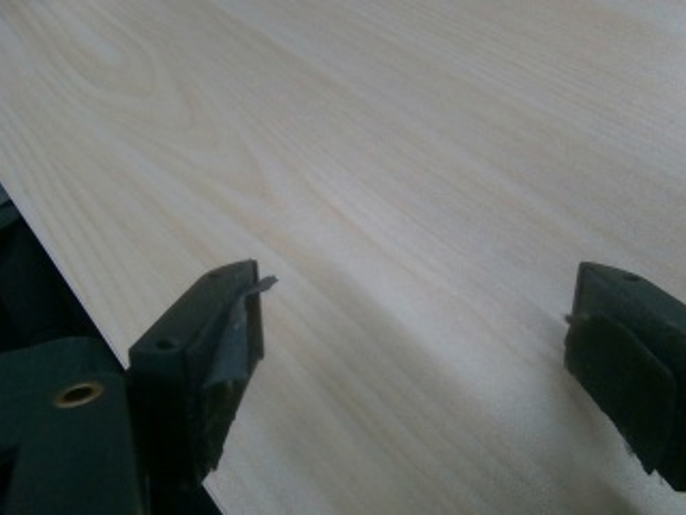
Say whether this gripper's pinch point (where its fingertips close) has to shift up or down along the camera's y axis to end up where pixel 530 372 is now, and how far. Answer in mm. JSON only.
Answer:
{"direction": "down", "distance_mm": 21}

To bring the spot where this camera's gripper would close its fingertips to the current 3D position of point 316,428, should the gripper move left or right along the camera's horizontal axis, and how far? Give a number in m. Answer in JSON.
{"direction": "left", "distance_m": 0.022}

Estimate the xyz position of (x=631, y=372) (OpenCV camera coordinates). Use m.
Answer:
(0.045, 0.018, 0.070)

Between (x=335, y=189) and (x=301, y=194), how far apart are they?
0.037ft

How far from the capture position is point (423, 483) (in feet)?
0.345

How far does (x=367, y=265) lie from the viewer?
133 millimetres

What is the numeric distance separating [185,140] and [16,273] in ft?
0.564

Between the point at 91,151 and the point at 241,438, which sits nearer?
the point at 241,438

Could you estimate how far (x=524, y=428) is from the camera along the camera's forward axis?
0.105 meters

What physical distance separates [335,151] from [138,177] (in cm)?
7.2

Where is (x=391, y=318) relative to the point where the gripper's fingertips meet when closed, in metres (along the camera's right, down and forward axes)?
(-0.003, 0.010, 0.013)

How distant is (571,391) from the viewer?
106mm

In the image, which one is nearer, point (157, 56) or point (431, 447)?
point (431, 447)

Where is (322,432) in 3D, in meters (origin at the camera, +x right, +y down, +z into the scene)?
(-0.005, 0.043, 0.116)

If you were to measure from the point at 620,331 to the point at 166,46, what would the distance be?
0.660ft

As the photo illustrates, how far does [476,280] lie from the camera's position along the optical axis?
12.3 centimetres

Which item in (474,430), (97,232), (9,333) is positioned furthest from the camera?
(9,333)

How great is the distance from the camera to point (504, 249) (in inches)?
4.93

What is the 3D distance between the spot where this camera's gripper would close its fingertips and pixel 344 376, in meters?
0.030

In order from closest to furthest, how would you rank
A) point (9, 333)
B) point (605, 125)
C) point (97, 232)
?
point (605, 125) → point (97, 232) → point (9, 333)

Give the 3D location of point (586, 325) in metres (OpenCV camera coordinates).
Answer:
(0.045, 0.012, 0.082)

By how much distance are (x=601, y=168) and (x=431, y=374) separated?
77 mm

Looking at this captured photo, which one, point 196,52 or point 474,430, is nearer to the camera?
point 474,430

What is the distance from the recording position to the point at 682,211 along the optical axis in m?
0.118

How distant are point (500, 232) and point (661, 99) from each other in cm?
6.7

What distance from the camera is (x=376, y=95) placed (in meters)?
0.161

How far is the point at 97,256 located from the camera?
0.157 meters
